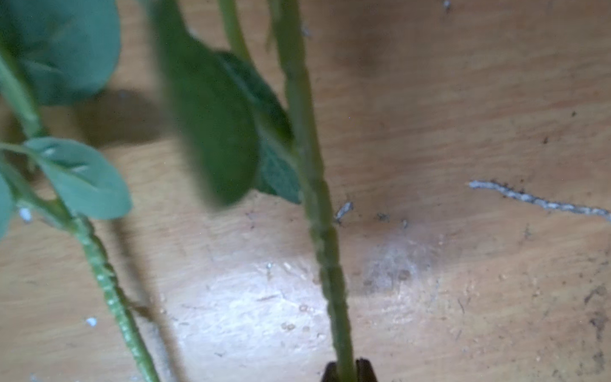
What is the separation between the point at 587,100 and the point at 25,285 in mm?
208

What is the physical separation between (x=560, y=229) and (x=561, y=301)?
0.103 ft

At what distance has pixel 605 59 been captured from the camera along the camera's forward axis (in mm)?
82

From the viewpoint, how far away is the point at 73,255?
0.11 metres

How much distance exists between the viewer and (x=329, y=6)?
86 mm

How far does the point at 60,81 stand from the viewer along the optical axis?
95 millimetres

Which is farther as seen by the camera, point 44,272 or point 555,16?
point 44,272

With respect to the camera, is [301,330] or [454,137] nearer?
[454,137]

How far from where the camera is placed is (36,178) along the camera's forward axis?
0.10 m

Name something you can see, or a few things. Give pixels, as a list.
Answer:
- thin green stem (325,248)

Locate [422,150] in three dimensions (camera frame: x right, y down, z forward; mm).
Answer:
(40, -13, 93)

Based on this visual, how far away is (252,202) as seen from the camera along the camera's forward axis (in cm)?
10.2

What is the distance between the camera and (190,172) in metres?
0.10

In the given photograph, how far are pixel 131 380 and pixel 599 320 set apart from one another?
20.3 cm

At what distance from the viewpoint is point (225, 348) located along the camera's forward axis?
11.9 cm

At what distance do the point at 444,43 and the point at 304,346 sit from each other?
0.12m

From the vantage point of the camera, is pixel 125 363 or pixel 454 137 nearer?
pixel 454 137

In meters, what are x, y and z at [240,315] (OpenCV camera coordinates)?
(-0.025, 0.047, 0.115)
